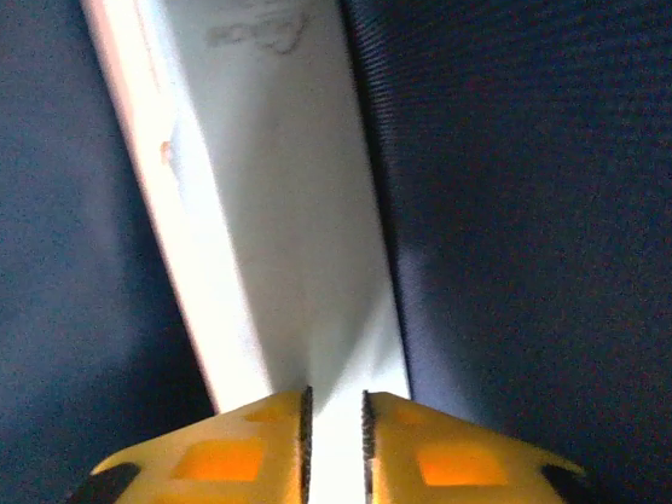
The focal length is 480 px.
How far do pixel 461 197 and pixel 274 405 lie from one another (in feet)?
0.15

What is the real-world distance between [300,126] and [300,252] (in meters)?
0.02

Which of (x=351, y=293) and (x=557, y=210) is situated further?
(x=351, y=293)

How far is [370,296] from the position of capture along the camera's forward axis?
0.341 feet

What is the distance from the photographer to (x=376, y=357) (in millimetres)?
107

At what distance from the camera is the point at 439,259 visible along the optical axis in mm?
88

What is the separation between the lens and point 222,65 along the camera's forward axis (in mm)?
76

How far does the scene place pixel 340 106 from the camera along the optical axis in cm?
9.2

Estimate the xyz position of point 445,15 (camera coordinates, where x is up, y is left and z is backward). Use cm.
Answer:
(3.3, -1.5, -6.6)

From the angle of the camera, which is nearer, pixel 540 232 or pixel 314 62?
pixel 540 232

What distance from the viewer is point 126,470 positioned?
6.2 cm

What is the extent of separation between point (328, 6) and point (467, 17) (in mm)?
34

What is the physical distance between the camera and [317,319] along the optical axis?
9.5 cm

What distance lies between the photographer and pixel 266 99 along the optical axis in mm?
82

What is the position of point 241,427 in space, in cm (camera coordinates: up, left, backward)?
(-2.7, 1.5, -7.4)

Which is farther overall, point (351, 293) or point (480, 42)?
point (351, 293)

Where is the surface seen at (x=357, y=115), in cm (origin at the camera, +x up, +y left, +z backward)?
(2.8, -0.4, -9.5)

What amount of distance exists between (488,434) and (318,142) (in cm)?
5.8

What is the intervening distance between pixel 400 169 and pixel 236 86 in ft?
0.11

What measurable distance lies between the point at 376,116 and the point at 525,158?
38mm

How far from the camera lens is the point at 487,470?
67 mm
